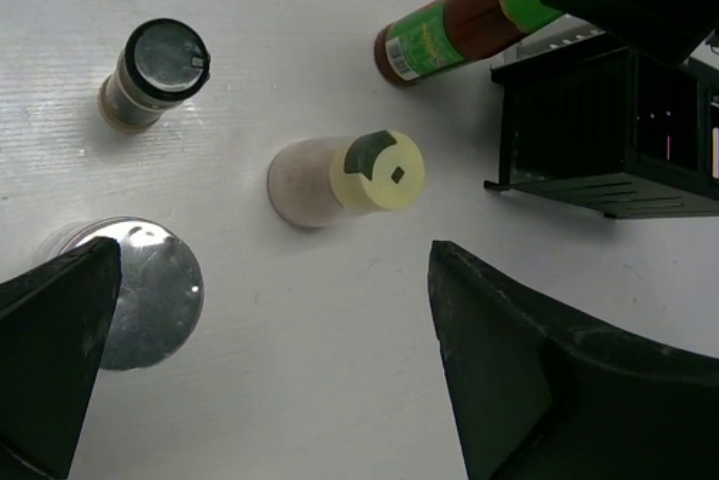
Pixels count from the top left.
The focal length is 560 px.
the black compartmented rack at (x=622, y=134)/the yellow cap at (x=379, y=170) closer to jaws - the yellow cap
